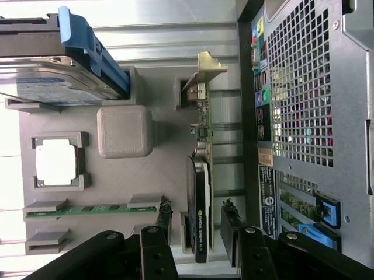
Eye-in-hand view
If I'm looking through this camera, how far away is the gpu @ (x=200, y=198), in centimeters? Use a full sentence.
From the lens, the gpu @ (x=200, y=198) is about 19.2 cm away.

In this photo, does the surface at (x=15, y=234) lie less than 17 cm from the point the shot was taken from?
no

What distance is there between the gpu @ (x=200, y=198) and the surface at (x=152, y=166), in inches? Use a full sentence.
The estimated distance from the surface at (x=152, y=166) to the gpu @ (x=200, y=198) is 3.7 in.

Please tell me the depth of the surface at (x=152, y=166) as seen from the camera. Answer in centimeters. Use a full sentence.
The camera is separated from the surface at (x=152, y=166) by 26.8 cm.

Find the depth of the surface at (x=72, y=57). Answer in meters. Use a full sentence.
In camera coordinates, the surface at (x=72, y=57) has a depth of 0.116 m.

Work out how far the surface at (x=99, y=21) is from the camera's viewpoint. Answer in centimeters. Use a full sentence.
From the viewpoint of this photo, the surface at (x=99, y=21) is 26.5 cm away.

